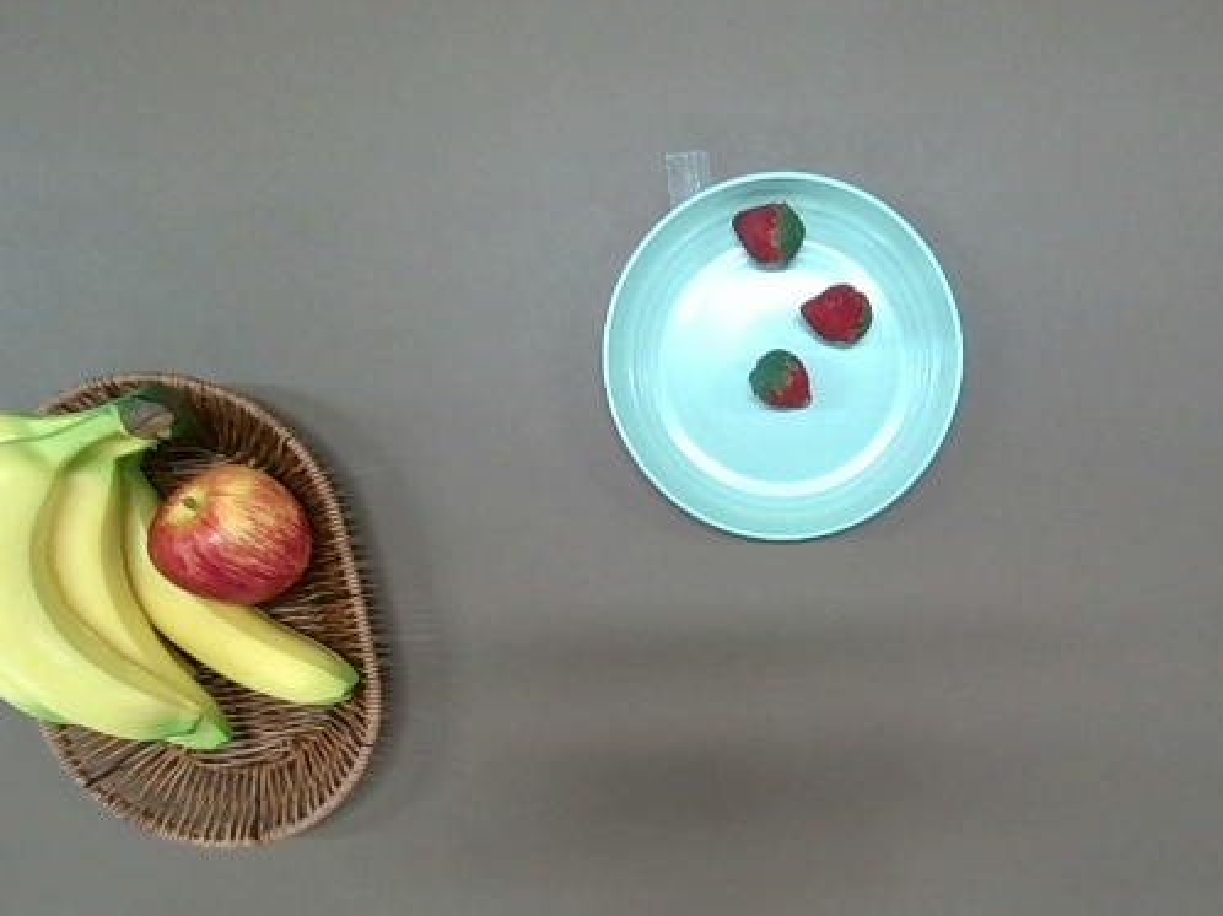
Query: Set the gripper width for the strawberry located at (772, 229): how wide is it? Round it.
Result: About 3 cm across.
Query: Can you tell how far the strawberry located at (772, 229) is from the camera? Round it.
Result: Close to 51 cm.
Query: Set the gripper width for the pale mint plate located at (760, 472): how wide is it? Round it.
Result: Best guess: 20 cm.
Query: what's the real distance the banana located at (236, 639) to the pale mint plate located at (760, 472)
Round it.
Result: Around 31 cm.
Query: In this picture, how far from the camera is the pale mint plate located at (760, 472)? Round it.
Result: Approximately 55 cm.
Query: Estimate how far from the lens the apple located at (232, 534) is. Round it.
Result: I'd estimate 49 cm.
